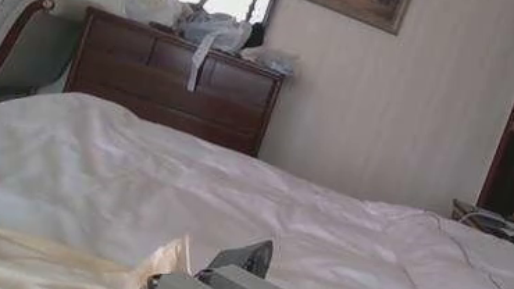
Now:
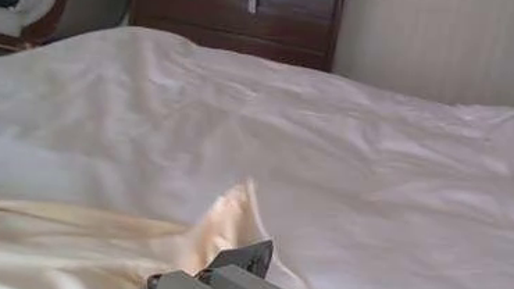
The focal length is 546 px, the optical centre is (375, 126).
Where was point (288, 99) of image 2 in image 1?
[217, 177]
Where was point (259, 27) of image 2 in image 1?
[195, 105]
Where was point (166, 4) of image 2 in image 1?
[107, 71]
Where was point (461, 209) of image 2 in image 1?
[347, 282]
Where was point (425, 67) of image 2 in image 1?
[347, 162]
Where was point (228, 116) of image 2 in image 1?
[164, 186]
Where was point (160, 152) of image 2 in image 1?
[108, 209]
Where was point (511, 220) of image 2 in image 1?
out of view
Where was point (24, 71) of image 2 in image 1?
out of view
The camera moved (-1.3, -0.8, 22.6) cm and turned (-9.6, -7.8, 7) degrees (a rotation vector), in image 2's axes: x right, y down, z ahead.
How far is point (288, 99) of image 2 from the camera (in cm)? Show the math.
In image 1: (217, 177)
Lens distortion: small
With the camera's turn undone = (217, 177) rotated by (9.6, 7.8, -7) degrees = (297, 99)
Shift in x = 297 − 288 = 9 px, too small to triangulate
Depth ≈ 120.7 cm
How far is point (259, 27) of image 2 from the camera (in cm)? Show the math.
In image 1: (195, 105)
Lens distortion: small
With the camera's turn undone = (195, 105) rotated by (9.6, 7.8, -7) degrees = (265, 32)
Shift in x = 265 − 259 = 6 px, too small to triangulate
Depth ≈ 304.2 cm
